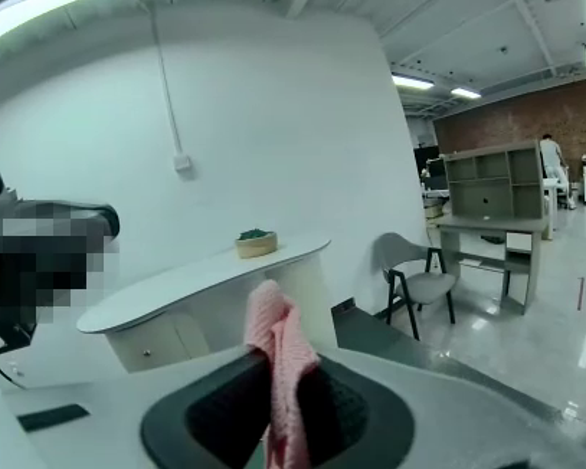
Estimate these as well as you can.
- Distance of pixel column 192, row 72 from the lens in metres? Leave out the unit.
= 1.10
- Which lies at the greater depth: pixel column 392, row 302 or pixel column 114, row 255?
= pixel column 392, row 302
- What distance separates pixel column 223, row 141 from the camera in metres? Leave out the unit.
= 1.23
